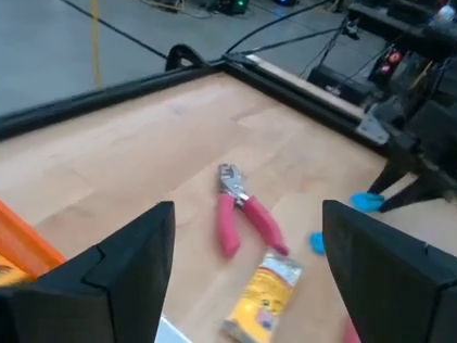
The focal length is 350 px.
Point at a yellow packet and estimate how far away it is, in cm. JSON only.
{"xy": [250, 325], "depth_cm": 25.5}
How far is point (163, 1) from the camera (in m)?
4.267
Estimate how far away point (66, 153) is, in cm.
37.4
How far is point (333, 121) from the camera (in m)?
0.618
